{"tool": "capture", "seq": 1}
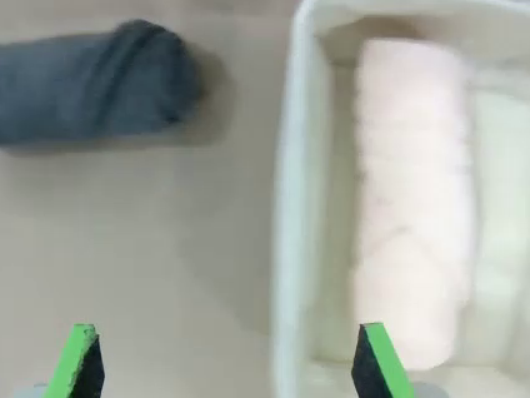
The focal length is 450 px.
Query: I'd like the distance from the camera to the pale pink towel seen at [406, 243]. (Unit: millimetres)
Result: around 269 mm
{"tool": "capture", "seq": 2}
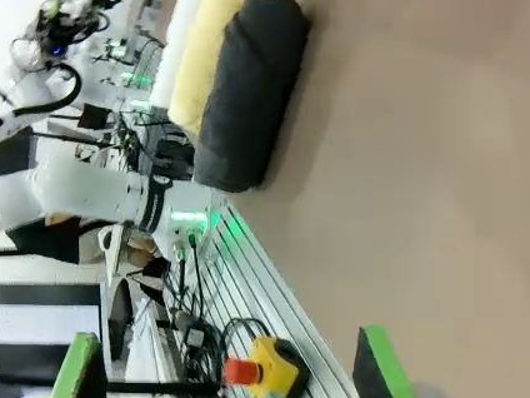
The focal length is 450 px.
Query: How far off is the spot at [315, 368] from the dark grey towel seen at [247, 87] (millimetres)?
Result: around 374 mm
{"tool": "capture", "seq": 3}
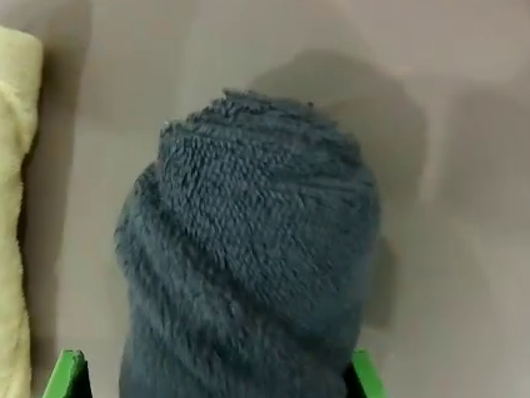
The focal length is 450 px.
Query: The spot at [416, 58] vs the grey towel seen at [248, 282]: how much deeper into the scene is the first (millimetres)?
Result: around 40 mm
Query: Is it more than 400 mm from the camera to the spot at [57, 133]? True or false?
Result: false
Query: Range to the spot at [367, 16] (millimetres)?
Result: around 146 mm
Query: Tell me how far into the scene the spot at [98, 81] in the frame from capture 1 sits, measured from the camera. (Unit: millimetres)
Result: around 270 mm
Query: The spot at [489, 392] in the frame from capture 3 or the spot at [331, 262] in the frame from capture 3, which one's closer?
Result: the spot at [331, 262] in the frame from capture 3
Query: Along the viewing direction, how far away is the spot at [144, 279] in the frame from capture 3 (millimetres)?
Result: around 108 mm
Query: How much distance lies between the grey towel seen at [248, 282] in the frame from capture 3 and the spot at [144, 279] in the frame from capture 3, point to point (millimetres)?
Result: around 26 mm
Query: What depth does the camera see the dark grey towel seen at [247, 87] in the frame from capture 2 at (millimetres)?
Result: around 428 mm
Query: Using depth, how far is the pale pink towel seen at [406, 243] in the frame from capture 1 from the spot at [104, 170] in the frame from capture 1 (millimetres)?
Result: around 236 mm
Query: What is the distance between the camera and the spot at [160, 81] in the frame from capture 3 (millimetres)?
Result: around 178 mm
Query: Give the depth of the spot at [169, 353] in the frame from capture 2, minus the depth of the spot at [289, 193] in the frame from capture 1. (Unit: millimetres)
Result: 830 mm
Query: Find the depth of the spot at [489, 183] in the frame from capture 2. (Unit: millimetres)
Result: around 234 mm
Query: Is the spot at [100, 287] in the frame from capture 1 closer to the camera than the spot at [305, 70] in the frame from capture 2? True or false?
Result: true
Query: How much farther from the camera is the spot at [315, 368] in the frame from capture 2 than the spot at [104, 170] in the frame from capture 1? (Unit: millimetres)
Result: 225 mm
